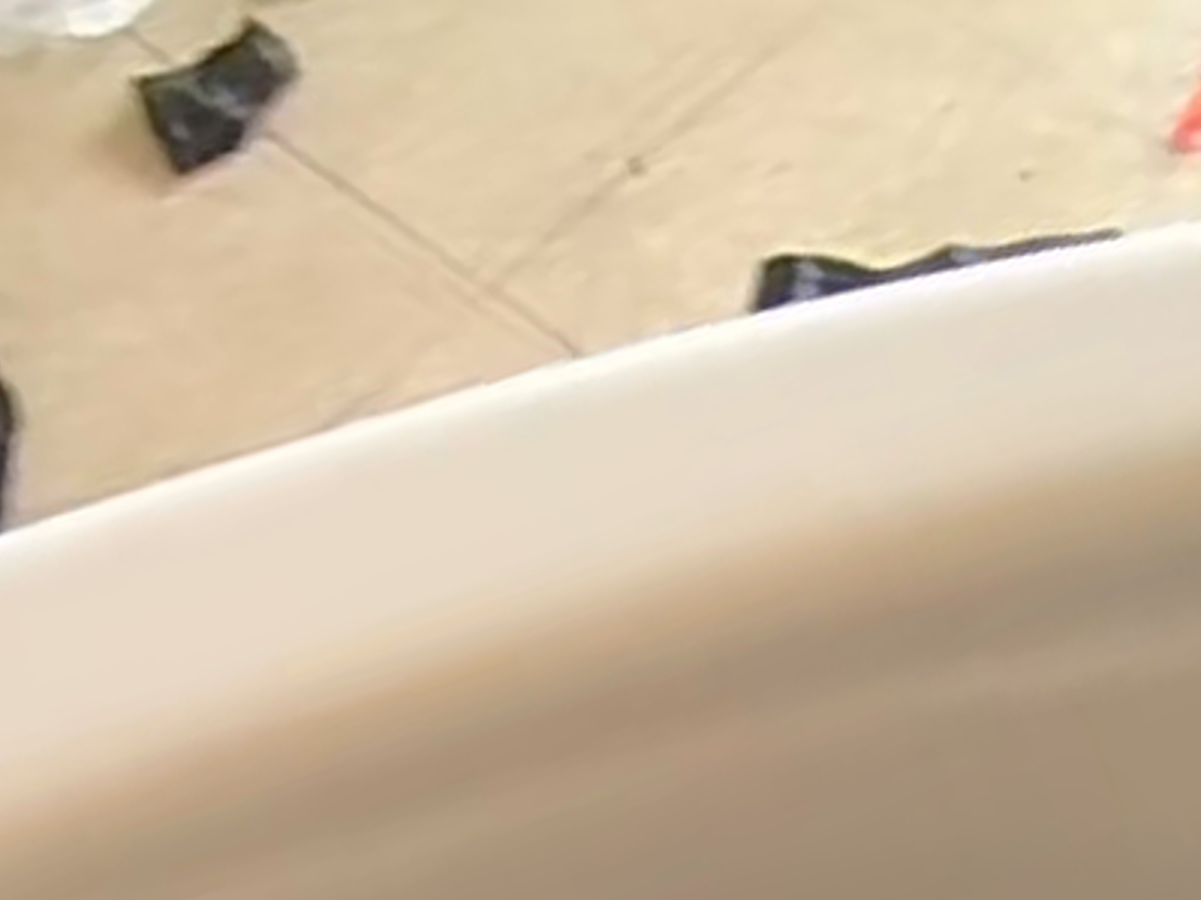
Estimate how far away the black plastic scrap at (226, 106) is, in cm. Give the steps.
Edges: (150, 133), (296, 55)
Physical span ≈ 8.3 cm
Span in the image = √((296 - 150)² + (133 - 55)²) = 166 px
Focal length ≈ 2220 px
Depth = focal length × physical span / span in the image = 2220 × 8.3 / 166 = 111.0 cm
